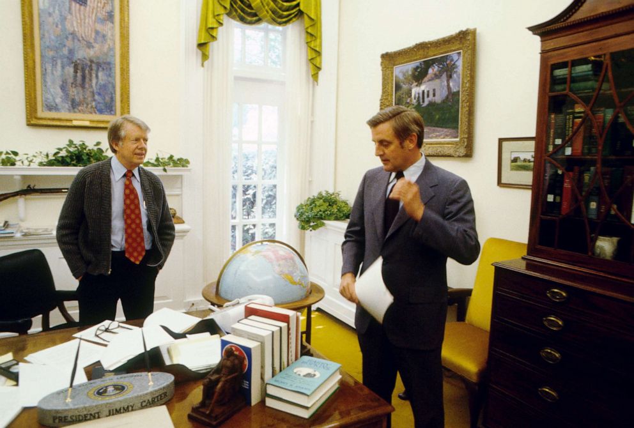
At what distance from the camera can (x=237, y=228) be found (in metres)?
5.49

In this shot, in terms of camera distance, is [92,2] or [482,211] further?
[92,2]

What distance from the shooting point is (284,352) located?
1.56 m

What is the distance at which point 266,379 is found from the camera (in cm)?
149

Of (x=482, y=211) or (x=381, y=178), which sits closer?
(x=381, y=178)

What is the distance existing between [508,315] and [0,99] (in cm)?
463

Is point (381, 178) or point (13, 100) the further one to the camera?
point (13, 100)

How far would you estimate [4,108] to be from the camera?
13.6 ft

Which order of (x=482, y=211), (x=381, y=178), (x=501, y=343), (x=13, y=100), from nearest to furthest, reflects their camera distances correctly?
(x=381, y=178) < (x=501, y=343) < (x=482, y=211) < (x=13, y=100)

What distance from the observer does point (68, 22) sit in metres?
4.29

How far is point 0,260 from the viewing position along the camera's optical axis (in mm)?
2746

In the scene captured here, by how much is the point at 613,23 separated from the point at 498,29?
1.28 meters

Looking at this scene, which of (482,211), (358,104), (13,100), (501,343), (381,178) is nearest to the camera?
(381,178)

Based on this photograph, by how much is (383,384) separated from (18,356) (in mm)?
1588

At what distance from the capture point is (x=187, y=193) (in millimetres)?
4902

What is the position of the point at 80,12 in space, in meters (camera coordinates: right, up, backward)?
(-2.31, 1.96, -4.32)

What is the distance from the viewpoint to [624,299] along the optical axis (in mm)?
1990

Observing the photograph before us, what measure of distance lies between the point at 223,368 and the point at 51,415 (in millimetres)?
500

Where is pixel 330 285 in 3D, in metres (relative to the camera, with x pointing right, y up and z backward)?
(0.15, -0.79, -4.90)

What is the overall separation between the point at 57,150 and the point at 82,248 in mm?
2183

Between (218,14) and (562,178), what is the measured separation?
3.78m

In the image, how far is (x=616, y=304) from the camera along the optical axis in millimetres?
2033

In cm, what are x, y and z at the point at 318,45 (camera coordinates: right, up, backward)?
(2, 199, -525)
